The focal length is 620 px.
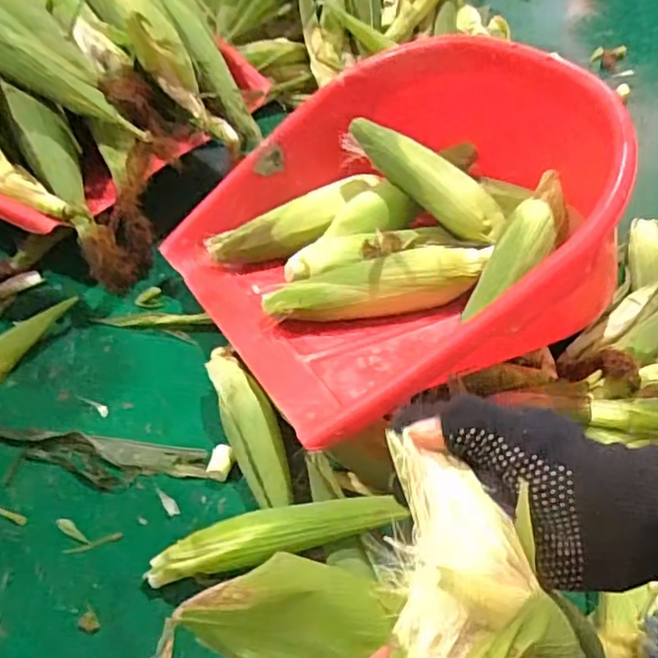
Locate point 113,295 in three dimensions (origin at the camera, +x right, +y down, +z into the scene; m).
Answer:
(-0.257, -0.035, 0.828)

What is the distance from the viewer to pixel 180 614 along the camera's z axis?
0.409 meters

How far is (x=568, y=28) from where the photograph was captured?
1364 millimetres

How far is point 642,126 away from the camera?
1.180m

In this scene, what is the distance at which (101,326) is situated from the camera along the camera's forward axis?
2.593ft

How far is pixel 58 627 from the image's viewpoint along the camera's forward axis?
53.7 cm

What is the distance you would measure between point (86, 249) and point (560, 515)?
0.655 metres

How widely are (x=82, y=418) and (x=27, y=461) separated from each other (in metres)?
0.064

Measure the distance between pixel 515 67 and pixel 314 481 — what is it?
495mm

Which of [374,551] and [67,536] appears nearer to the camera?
[374,551]

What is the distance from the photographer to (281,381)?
61.7cm

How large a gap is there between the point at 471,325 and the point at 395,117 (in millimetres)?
451

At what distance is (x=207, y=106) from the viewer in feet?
2.962

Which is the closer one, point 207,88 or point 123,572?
point 123,572

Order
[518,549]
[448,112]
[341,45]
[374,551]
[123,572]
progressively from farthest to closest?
1. [341,45]
2. [448,112]
3. [123,572]
4. [374,551]
5. [518,549]

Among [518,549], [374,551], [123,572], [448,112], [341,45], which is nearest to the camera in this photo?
[518,549]

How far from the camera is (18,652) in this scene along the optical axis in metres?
0.526

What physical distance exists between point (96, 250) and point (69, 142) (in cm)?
15.4

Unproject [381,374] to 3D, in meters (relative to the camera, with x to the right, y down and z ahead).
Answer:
(0.059, 0.049, 0.625)

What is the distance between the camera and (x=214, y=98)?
2.955 feet

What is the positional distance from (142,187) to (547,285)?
1.756 feet

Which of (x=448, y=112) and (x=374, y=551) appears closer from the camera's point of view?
(x=374, y=551)

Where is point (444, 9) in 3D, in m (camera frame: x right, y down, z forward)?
(0.223, -0.571, 1.153)
